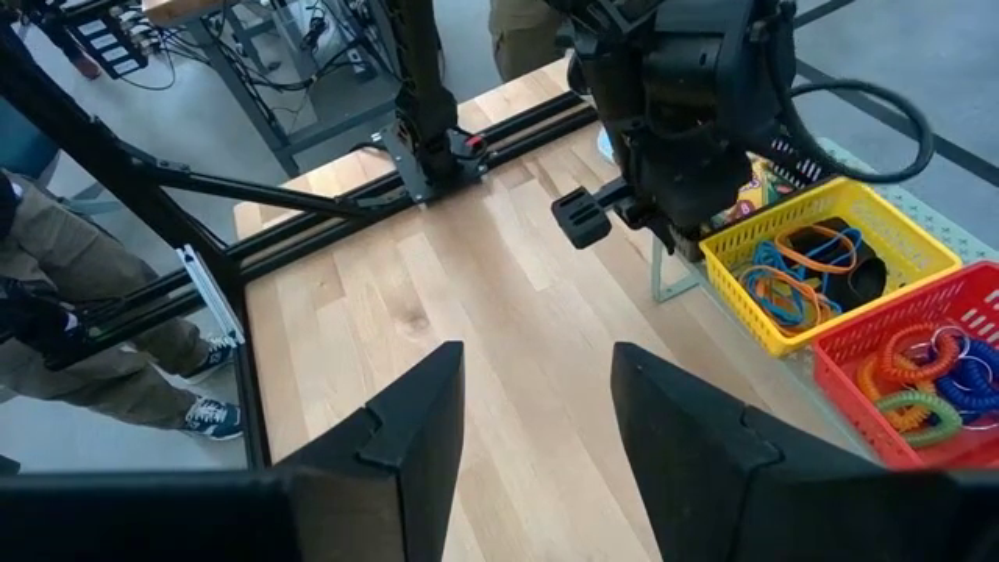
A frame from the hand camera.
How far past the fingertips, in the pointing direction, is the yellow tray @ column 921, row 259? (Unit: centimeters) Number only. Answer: 29.0
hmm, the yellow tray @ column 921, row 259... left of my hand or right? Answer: right
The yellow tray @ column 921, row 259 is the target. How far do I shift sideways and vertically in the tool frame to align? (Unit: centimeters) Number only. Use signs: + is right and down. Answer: 33.2, 7.3
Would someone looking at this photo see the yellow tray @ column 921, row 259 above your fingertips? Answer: yes
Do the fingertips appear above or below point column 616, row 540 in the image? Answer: above
